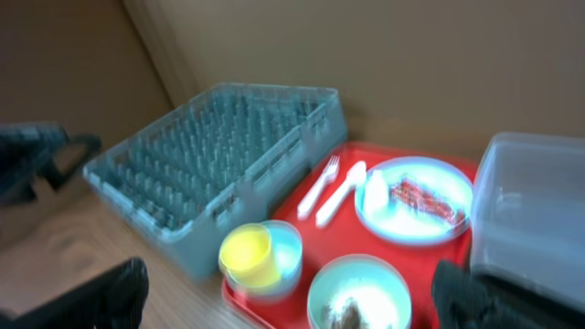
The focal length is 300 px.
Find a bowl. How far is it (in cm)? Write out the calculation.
Position in the image: (358, 278)
Endpoints: (309, 291), (408, 291)
Span in the image = 408 − 309 = 99 px
Physical span ≈ 12.3 cm
Depth = focal length × physical span ÷ span in the image = 300 × 12.3 ÷ 99 = 37.3 cm
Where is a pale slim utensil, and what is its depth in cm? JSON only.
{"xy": [358, 172], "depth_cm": 58.2}
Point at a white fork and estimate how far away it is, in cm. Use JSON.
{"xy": [327, 176], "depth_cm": 60.3}
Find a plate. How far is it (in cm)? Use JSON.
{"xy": [405, 225], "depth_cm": 46.4}
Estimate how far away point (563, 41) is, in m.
0.455
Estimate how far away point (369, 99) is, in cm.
72.4
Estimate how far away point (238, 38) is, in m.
0.858
